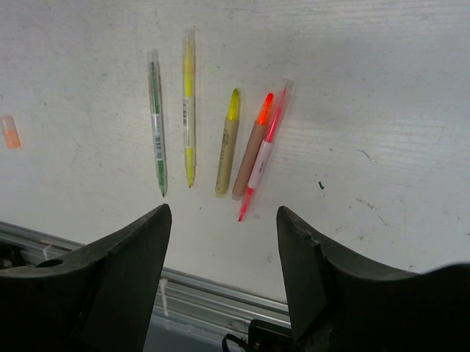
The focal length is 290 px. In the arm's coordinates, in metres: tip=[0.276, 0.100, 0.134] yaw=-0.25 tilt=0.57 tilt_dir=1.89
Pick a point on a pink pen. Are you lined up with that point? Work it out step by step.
Pink pen: at (281, 100)
Spot straight below the gripper: (271, 148)
Error right in the picture: about 0.006 m
Error up in the picture: about 0.041 m
Picture right, in the arm's axes = (cos(yaw), sin(yaw)) = (cos(-0.25), sin(-0.25)) = (0.969, -0.247)
Picture up, in the arm's axes = (-sin(yaw), cos(yaw)) = (0.247, 0.969)
Move = error right * picture right + error up * picture up = 0.006 * (0.969, -0.247) + 0.041 * (0.247, 0.969) = (0.016, 0.038) m
New position = tip + move = (0.276, 0.100) + (0.016, 0.038) = (0.292, 0.138) m
Length of the move = sqrt(0.016^2 + 0.038^2) = 0.041 m
Lined up (within 0.02 m)? 0.041 >= 0.02, so no
